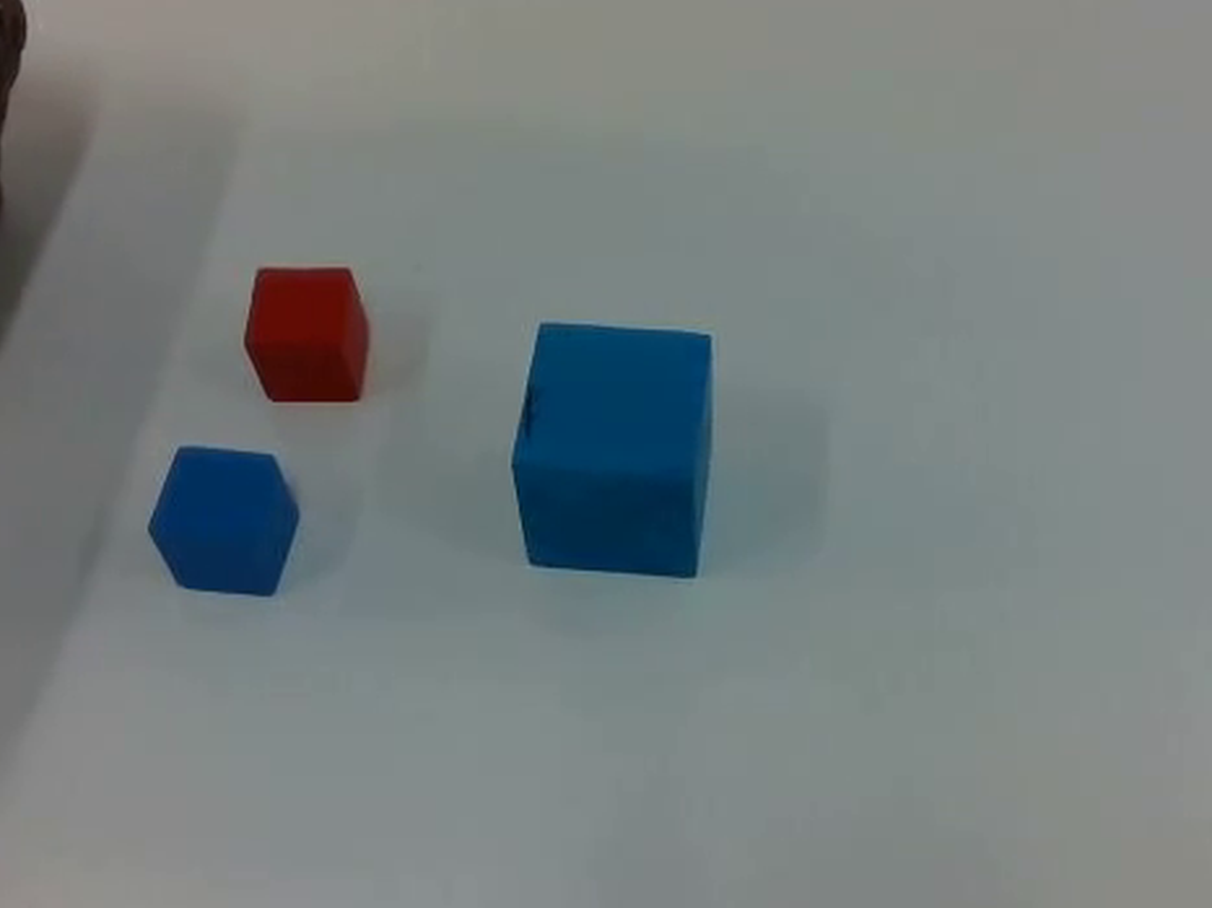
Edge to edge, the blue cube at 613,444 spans 5.2 centimetres.
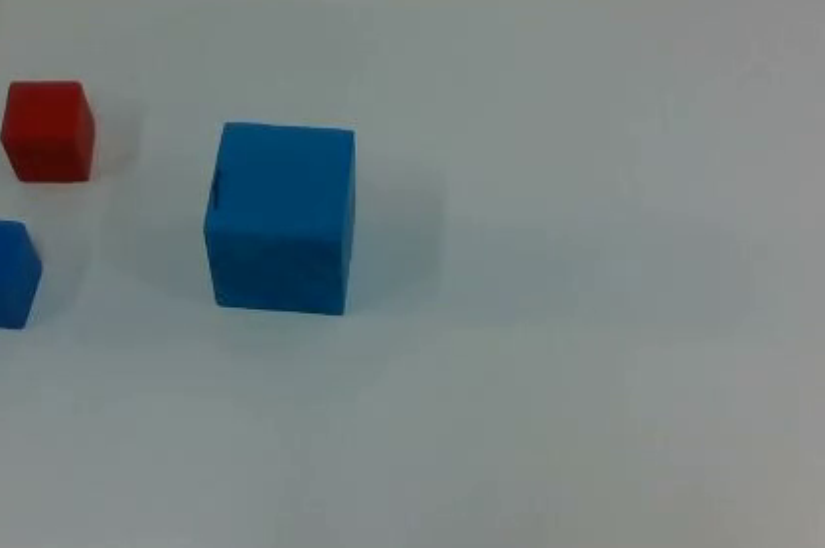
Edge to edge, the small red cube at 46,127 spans 3.7 centimetres.
